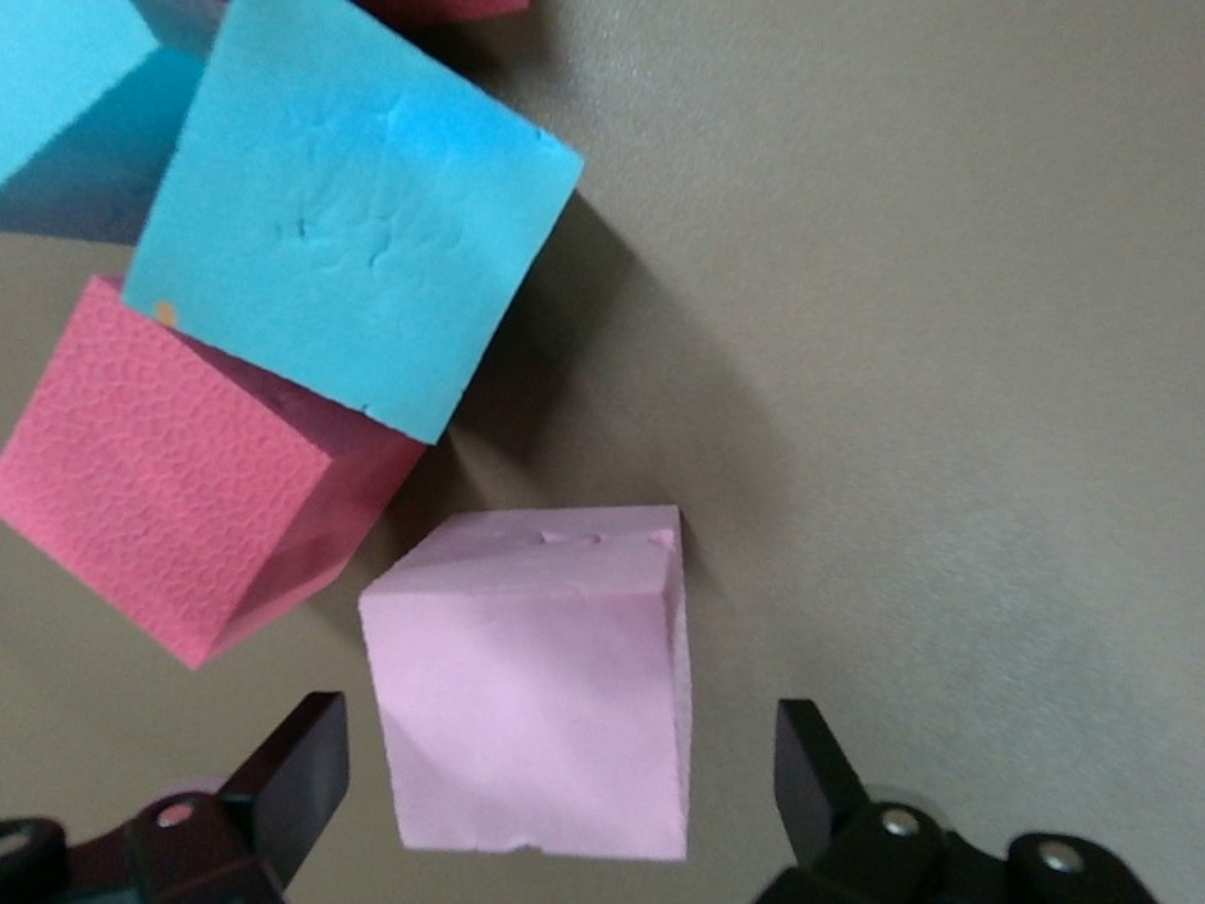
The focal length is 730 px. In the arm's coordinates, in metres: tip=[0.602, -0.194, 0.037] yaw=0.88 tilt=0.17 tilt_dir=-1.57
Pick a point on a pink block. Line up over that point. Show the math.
Pink block: at (530, 660)
Going straight down, the gripper lands at: (562, 736)
Gap right in the picture: about -0.002 m
Gap up in the picture: about 0.028 m
Picture right, in the arm's axes = (cos(yaw), sin(yaw)) = (cos(0.88), sin(0.88)) = (0.637, 0.771)
Picture up, in the arm's axes = (-sin(yaw), cos(yaw)) = (-0.771, 0.637)
Move = gap right * picture right + gap up * picture up = -0.002 * (0.637, 0.771) + 0.028 * (-0.771, 0.637) = (-0.023, 0.016) m
Goal = tip + move = (0.602, -0.194) + (-0.023, 0.016) = (0.579, -0.178) m
Length of the move = sqrt((-0.023)^2 + 0.016^2) = 0.028 m
Already lined up (within 0.02 m)? 0.028 >= 0.02, so no
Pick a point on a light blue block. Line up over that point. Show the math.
Light blue block: at (353, 215)
Going straight down, the gripper lands at: (562, 736)
Gap right in the picture: about -0.029 m
Gap up in the picture: about 0.111 m
Picture right, in the arm's axes = (cos(yaw), sin(yaw)) = (cos(0.88), sin(0.88)) = (0.637, 0.771)
Picture up, in the arm's axes = (-sin(yaw), cos(yaw)) = (-0.771, 0.637)
Move = gap right * picture right + gap up * picture up = -0.029 * (0.637, 0.771) + 0.111 * (-0.771, 0.637) = (-0.104, 0.048) m
Goal = tip + move = (0.602, -0.194) + (-0.104, 0.048) = (0.498, -0.146) m
Length of the move = sqrt((-0.104)^2 + 0.048^2) = 0.115 m
Already lined up (within 0.02 m)? 0.115 >= 0.02, so no
